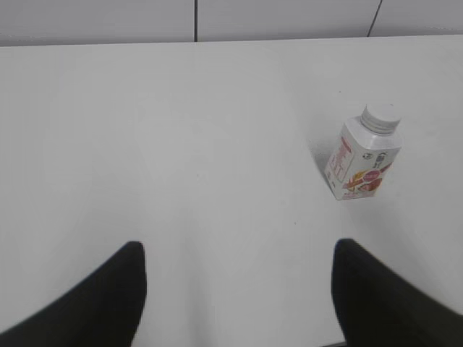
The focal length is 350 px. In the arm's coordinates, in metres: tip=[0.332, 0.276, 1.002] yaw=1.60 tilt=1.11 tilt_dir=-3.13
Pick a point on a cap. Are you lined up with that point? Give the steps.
Cap: at (381, 118)
Going straight down, the gripper lands: below the image
Error right in the image: about 0.160 m
Error up in the image: about 0.235 m
Image right, in the arm's axes = (cos(yaw), sin(yaw)) = (cos(1.60), sin(1.60)) = (-0.029, 1.000)
Image up, in the arm's axes = (-sin(yaw), cos(yaw)) = (-1.000, -0.029)
Move = error right * image right + error up * image up = 0.160 * (-0.029, 1.000) + 0.235 * (-1.000, -0.029) = (-0.240, 0.153) m
Goal = tip + move = (0.332, 0.276) + (-0.240, 0.153) = (0.092, 0.429) m
Distance to move = sqrt((-0.240)^2 + 0.153^2) = 0.285 m
Lined up (within 0.02 m)? 0.285 >= 0.02, so no
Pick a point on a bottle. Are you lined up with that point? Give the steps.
Bottle: at (363, 162)
Going straight down, the gripper lands: below the image
Error right in the image: about 0.152 m
Error up in the image: about 0.217 m
Image right, in the arm's axes = (cos(yaw), sin(yaw)) = (cos(1.60), sin(1.60)) = (-0.029, 1.000)
Image up, in the arm's axes = (-sin(yaw), cos(yaw)) = (-1.000, -0.029)
Move = error right * image right + error up * image up = 0.152 * (-0.029, 1.000) + 0.217 * (-1.000, -0.029) = (-0.221, 0.146) m
Goal = tip + move = (0.332, 0.276) + (-0.221, 0.146) = (0.111, 0.422) m
Distance to move = sqrt((-0.221)^2 + 0.146^2) = 0.265 m
Lined up (within 0.02 m)? 0.265 >= 0.02, so no
